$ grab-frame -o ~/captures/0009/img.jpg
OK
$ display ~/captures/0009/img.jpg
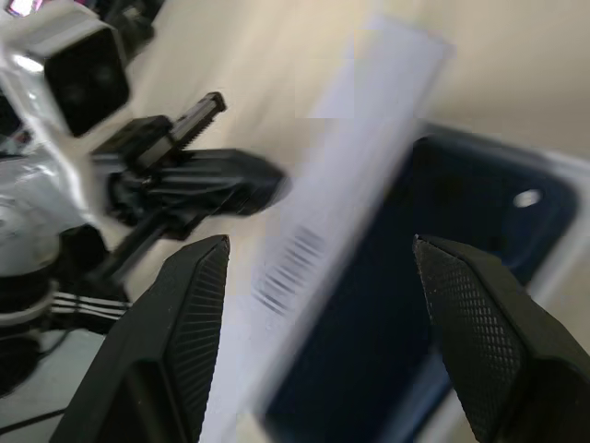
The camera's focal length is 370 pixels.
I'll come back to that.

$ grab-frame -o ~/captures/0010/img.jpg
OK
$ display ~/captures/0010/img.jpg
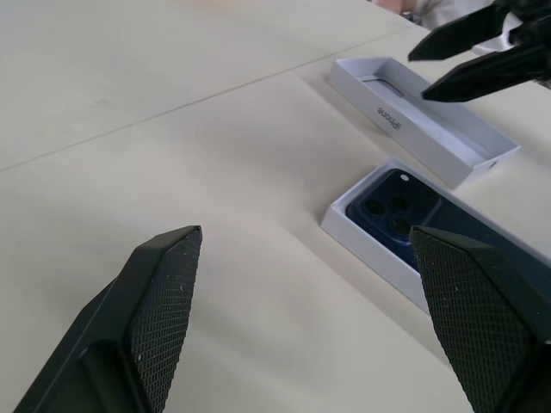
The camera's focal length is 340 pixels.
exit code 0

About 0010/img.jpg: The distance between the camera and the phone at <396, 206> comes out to 21.3 cm.
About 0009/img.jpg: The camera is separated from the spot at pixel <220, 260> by 8.9 cm.
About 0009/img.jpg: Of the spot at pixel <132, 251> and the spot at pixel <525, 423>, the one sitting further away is the spot at pixel <132, 251>.
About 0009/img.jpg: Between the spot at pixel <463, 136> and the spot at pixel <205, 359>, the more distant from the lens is the spot at pixel <463, 136>.
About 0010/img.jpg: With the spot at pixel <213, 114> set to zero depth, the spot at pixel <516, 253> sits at -6.5 cm.
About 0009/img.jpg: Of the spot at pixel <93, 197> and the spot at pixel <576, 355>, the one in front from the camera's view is the spot at pixel <576, 355>.
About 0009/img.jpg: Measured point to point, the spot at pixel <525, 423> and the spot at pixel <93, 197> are 19.6 cm apart.
